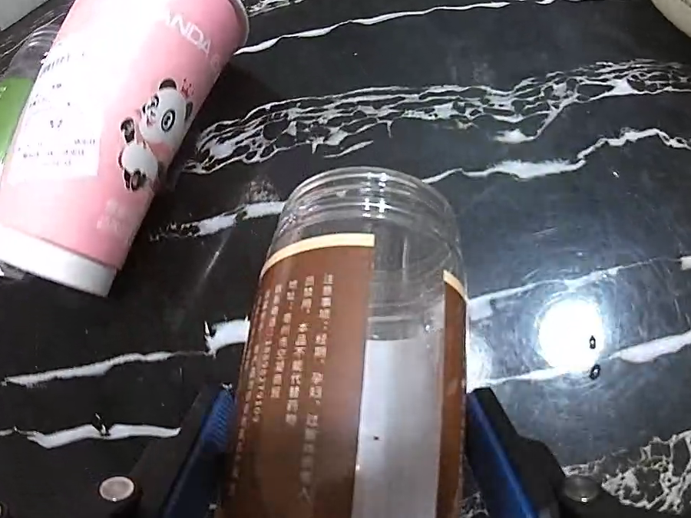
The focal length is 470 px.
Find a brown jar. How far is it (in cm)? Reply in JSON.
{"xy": [348, 423], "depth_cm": 9.3}
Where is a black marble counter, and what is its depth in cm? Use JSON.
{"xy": [617, 169], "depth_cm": 17.2}
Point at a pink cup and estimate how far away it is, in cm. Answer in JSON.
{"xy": [110, 123], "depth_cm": 15.2}
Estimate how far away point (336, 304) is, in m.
0.104
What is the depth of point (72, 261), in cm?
15.2
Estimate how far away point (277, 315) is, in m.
0.109
